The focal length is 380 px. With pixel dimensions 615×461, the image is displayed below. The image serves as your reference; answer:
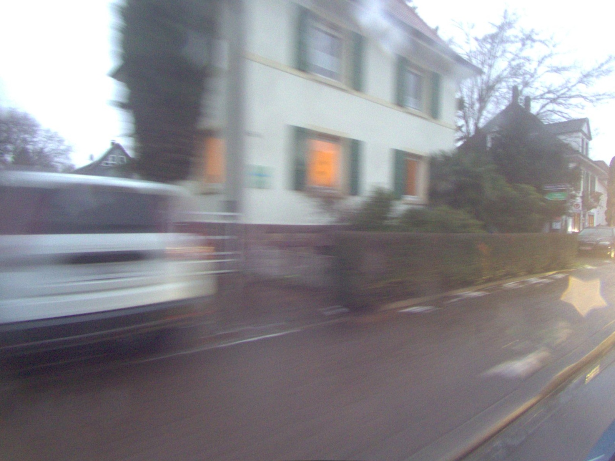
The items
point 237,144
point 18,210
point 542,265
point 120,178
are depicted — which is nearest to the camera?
point 18,210

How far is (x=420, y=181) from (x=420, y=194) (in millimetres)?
442

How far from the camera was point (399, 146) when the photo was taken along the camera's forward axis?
39.9 feet

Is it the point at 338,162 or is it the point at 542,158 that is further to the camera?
the point at 542,158

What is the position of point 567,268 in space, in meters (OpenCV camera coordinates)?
(7.80, 1.10, 11.11)

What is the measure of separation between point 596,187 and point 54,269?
40.5m

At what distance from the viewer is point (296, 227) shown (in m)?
9.55

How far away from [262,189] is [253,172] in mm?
447

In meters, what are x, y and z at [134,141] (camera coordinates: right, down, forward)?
(-3.44, -1.71, 7.76)

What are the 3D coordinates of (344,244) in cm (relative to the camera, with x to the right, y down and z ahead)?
(55, 19, 555)

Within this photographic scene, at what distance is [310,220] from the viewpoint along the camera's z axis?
9789mm

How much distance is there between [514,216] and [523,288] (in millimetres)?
4532

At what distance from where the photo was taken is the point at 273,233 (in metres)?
9.15

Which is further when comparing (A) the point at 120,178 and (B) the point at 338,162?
(B) the point at 338,162

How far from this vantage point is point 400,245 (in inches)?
229

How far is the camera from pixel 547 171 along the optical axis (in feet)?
56.8

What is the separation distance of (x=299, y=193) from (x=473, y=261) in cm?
399

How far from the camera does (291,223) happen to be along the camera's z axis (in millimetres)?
9465

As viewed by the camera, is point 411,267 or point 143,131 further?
point 143,131

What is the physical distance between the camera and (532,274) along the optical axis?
9.34 metres

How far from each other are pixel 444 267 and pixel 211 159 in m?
6.98

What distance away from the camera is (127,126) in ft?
24.6

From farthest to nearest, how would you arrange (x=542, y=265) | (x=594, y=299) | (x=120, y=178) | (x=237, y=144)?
(x=542, y=265) > (x=237, y=144) > (x=594, y=299) > (x=120, y=178)
